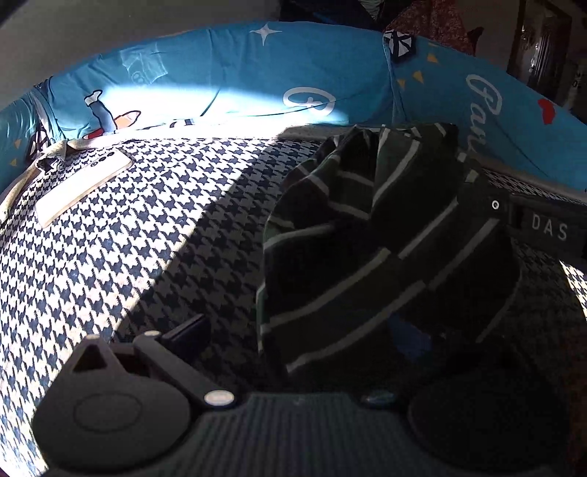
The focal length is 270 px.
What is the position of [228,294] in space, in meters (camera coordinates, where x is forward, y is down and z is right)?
(0.208, 0.033, -0.056)

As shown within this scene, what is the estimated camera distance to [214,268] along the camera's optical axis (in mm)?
223

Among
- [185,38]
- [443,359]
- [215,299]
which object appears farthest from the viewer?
[185,38]

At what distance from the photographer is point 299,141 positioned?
358 millimetres

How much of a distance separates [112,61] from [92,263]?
1.256 feet

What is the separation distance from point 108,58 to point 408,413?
0.587 metres

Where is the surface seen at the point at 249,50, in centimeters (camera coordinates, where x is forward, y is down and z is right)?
(31.7, -29.8, -7.4)

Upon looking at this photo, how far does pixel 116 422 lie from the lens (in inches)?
1.67

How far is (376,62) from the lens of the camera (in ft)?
1.035

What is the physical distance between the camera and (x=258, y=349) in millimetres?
179

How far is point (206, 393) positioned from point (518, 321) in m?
0.274

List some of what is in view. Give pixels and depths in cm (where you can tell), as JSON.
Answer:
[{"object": "white phone", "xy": [83, 184], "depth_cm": 28.1}, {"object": "pale strap", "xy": [22, 180]}, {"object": "houndstooth bed cover", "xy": [121, 257], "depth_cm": 22.2}]

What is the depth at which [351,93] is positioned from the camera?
1.137 ft

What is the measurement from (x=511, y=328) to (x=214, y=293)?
27.0cm

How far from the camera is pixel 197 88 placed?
0.348 meters

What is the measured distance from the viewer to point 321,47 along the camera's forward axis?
12.28 inches

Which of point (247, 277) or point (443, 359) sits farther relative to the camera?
point (247, 277)
